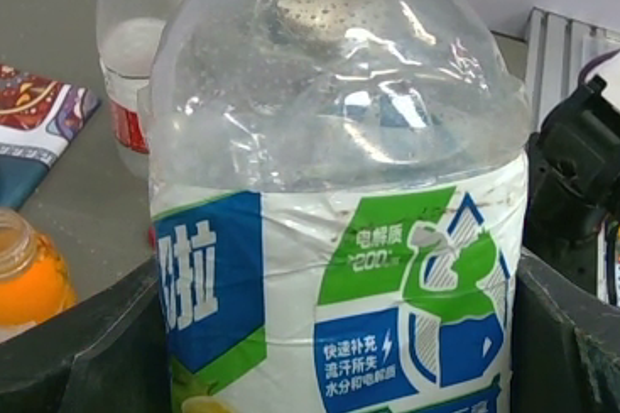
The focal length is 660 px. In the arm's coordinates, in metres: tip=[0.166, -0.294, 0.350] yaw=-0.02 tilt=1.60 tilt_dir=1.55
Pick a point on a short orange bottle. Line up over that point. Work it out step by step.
Short orange bottle: pixel (10, 268)
Going straight down, the gripper lands at: (347, 252)
Offset right in the picture ~ -0.171 m
Offset up in the picture ~ 0.125 m (measured parallel to the ground, though from here the point appears below the landing spot)
Picture right, in the arm's axes = (cos(yaw), sin(yaw)) = (cos(-0.02), sin(-0.02)) = (1.000, -0.020)
Picture up, in the arm's axes = (-sin(yaw), cos(yaw)) = (0.020, 1.000)
Move = offset right * picture right + offset up * picture up = -0.171 * (1.000, -0.020) + 0.125 * (0.020, 1.000) = (-0.169, 0.128) m
New position = tip + move = (0.166, -0.294) + (-0.169, 0.128) = (-0.003, -0.166) m
Length of the move = sqrt((-0.169)**2 + 0.128**2) = 0.212 m
Lined up to begin with (within 0.02 m)? 0.212 >= 0.02, so no
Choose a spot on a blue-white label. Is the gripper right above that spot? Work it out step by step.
Blue-white label: pixel (335, 319)
Going straight down, the gripper lands at: (347, 252)
Offset right in the picture ~ -0.006 m
Offset up in the picture ~ -0.041 m
Picture right, in the arm's axes = (cos(yaw), sin(yaw)) = (cos(-0.02), sin(-0.02)) = (1.000, -0.020)
Picture up, in the arm's axes = (-sin(yaw), cos(yaw)) = (0.020, 1.000)
Move = offset right * picture right + offset up * picture up = -0.006 * (1.000, -0.020) + (-0.041) * (0.020, 1.000) = (-0.007, -0.041) m
New position = tip + move = (0.166, -0.294) + (-0.007, -0.041) = (0.159, -0.335) m
Length of the move = sqrt((-0.007)**2 + (-0.041)**2) = 0.042 m
Lined up (within 0.02 m)? 0.042 >= 0.02, so no
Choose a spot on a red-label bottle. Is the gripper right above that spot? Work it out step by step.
Red-label bottle: pixel (137, 14)
Going straight down, the gripper lands at: (347, 252)
Offset right in the picture ~ -0.122 m
Offset up in the picture ~ 0.276 m
Picture right, in the arm's axes = (cos(yaw), sin(yaw)) = (cos(-0.02), sin(-0.02)) = (1.000, -0.020)
Picture up, in the arm's axes = (-sin(yaw), cos(yaw)) = (0.020, 1.000)
Move = offset right * picture right + offset up * picture up = -0.122 * (1.000, -0.020) + 0.276 * (0.020, 1.000) = (-0.116, 0.278) m
New position = tip + move = (0.166, -0.294) + (-0.116, 0.278) = (0.050, -0.016) m
Length of the move = sqrt((-0.116)**2 + 0.278**2) = 0.301 m
Lined up (within 0.02 m)? 0.301 >= 0.02, so no
